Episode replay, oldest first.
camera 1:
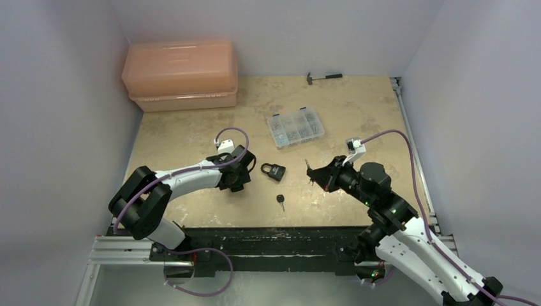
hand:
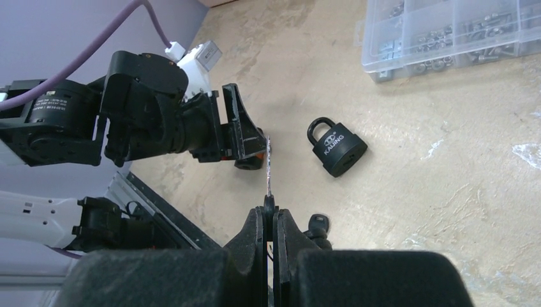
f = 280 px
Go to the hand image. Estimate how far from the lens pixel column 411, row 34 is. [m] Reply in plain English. About 0.316 meters from the camera.
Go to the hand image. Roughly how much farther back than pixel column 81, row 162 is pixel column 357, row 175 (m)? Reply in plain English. About 0.070 meters.
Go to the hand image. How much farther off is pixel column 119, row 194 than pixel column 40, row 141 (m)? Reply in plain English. Looks like 0.457 meters.
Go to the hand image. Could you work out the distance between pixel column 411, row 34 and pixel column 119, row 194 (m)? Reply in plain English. ~0.717 meters
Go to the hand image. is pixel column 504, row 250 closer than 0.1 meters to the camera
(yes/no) No.
